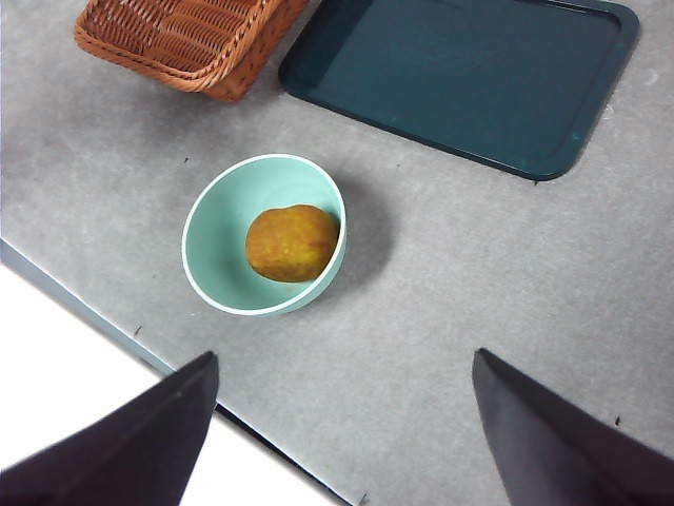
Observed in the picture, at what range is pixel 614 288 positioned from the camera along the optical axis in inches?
12.16

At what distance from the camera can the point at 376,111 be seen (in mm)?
398

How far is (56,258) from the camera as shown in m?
0.44

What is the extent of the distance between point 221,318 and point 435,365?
16.9 cm

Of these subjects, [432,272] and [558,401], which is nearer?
[558,401]

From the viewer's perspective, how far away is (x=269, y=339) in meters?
0.36

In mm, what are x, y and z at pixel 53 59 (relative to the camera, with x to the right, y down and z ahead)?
(-332, -219, 541)

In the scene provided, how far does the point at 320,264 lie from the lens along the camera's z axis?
1.091 feet

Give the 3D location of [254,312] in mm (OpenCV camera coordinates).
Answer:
(-59, 40, 310)

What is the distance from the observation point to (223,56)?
388mm

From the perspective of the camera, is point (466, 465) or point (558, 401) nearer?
point (558, 401)

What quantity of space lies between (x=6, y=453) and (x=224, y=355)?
0.648 feet

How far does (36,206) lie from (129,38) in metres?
0.19

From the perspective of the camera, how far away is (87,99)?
19.76 inches

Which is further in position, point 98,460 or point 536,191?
point 536,191

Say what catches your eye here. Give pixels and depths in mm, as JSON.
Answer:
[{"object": "yellow-brown fruit", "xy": [291, 242], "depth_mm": 330}, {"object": "teal bowl", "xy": [216, 247], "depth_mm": 359}, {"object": "grey desk", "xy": [473, 285], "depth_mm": 332}, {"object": "plate", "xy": [464, 74], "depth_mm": 389}, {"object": "brown wicker basket", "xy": [178, 32], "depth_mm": 488}]

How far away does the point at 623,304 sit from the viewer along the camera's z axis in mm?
304

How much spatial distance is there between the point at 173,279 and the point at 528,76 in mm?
330
